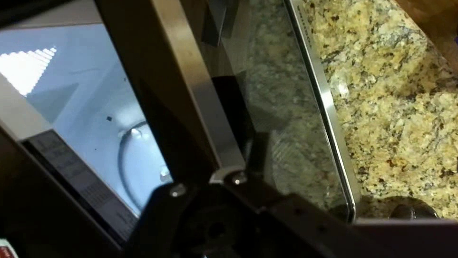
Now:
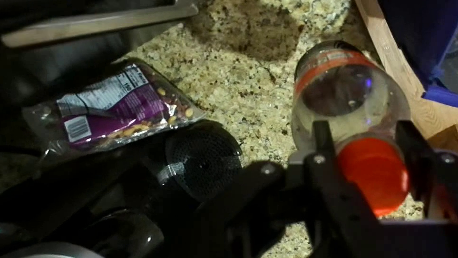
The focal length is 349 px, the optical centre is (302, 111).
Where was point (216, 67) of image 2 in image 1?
hidden
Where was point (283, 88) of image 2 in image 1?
out of view
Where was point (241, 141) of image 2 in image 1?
out of view
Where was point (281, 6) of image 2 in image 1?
[444, 169]
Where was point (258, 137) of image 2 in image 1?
out of view
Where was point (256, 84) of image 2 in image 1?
hidden
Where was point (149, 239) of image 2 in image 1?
out of view
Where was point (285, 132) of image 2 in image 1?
out of view
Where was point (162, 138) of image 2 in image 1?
out of view
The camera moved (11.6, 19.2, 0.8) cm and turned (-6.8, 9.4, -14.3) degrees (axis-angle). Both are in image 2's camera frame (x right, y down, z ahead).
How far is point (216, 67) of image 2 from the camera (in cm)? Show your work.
Match in image 1: hidden, so can't triangulate
Depth: about 51.2 cm
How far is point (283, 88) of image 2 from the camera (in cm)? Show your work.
Match in image 1: out of view, so can't triangulate
Depth: about 50.3 cm
